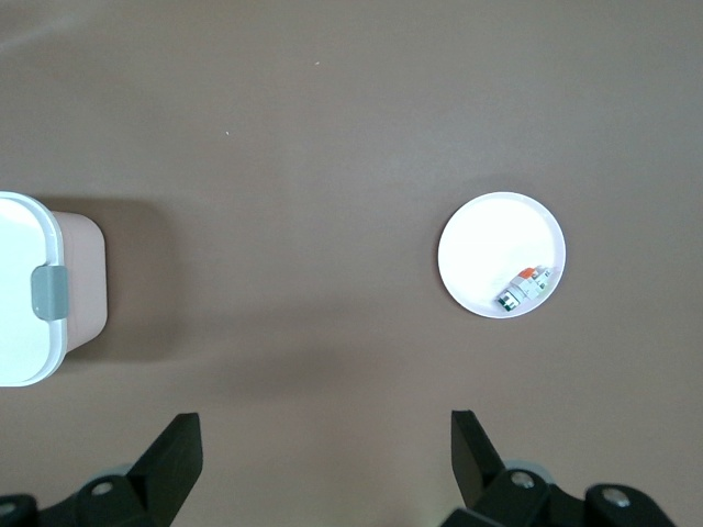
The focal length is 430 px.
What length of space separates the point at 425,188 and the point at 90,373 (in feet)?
1.976

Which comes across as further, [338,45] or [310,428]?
[310,428]

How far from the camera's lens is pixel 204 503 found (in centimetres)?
68.8

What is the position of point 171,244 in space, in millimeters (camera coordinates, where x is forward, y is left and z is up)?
(649, 279, 32)

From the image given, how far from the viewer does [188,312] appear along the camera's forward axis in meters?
0.658

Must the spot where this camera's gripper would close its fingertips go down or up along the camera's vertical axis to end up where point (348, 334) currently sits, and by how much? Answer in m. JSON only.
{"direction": "down", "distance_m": 0.046}

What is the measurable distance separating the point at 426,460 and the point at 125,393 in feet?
1.612

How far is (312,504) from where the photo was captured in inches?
26.87

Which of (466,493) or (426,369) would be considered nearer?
(466,493)

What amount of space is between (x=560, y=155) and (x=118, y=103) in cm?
66.2

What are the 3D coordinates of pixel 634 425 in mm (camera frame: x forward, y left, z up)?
(653, -435, -249)

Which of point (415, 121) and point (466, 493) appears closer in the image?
point (466, 493)

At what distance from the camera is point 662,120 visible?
609 millimetres

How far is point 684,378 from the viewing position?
0.644 m

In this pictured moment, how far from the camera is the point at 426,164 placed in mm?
626

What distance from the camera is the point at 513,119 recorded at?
2.021ft

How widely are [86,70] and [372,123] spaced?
1.429 ft

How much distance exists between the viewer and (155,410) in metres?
0.675

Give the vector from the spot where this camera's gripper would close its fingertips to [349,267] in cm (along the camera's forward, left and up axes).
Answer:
(48.0, -0.5, 5.6)

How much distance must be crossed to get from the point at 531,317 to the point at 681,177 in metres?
0.298

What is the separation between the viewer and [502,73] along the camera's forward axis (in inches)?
24.04

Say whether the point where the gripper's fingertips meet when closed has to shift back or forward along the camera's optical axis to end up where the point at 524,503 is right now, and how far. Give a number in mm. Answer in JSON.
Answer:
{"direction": "back", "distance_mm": 68}

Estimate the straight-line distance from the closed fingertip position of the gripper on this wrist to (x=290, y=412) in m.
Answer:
0.540

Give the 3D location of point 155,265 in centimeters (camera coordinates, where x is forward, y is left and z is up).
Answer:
(65.3, 30.6, 0.0)

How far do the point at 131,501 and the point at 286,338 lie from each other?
1.850 feet
